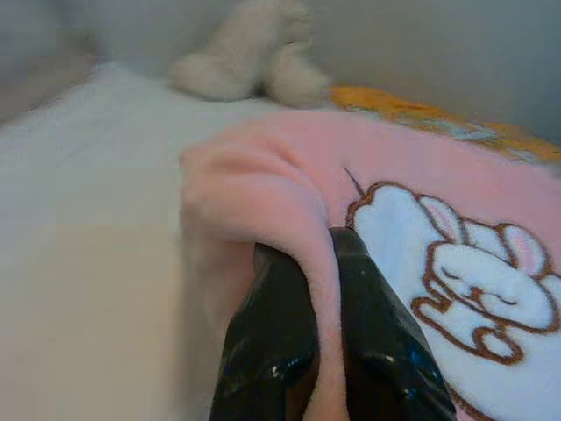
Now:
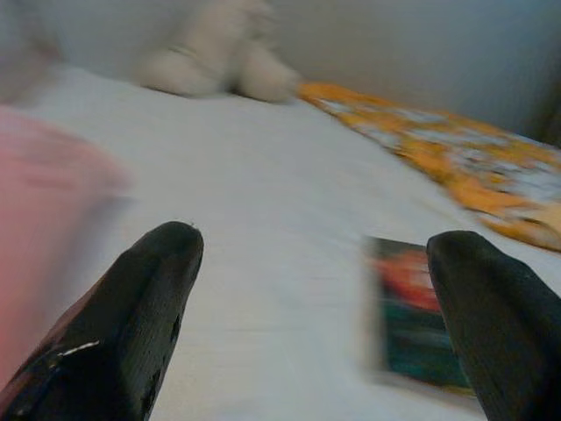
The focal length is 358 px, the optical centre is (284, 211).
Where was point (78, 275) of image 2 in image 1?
out of view
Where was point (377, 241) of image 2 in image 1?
hidden
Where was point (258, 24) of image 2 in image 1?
[291, 25]
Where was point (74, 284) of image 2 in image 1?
out of view
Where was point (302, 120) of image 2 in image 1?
hidden
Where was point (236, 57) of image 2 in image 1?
[265, 61]
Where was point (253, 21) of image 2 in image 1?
[286, 23]
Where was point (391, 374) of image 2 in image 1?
out of view
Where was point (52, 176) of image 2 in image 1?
out of view
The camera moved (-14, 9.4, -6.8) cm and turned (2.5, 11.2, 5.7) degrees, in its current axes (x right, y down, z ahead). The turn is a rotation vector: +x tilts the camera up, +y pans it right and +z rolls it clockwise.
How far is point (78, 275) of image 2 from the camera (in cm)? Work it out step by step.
Same point in image 1: out of view, so can't triangulate
Estimated depth ≈ 30.0 cm
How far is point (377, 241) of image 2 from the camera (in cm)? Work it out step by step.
Same point in image 1: hidden, so can't triangulate
Estimated depth ≈ 45.3 cm
